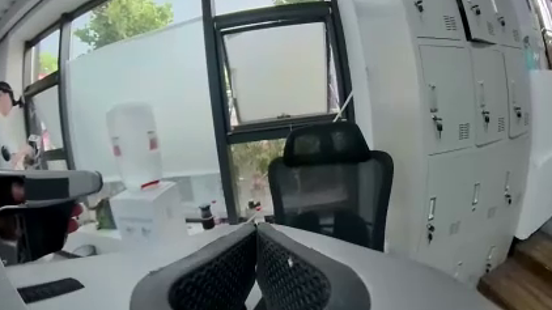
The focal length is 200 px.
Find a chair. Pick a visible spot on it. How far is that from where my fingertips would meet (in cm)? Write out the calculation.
Where the fingertips would meet: pixel (240, 221), depth ≈ 10.7 cm
Chair: pixel (330, 178), depth ≈ 76.7 cm
Ahead = object depth − fingertip depth = 76.7 − 10.7 = 66.0 cm
Right of the fingertips ≈ 32.7 cm
Down from the fingertips ≈ 15.1 cm
Distance = √(ahead² + right² + down²) = √(66.0² + 32.7² + 15.1²) = 75.2 cm
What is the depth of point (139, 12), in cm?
149.8
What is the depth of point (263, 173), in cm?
152.9
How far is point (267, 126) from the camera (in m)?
1.375
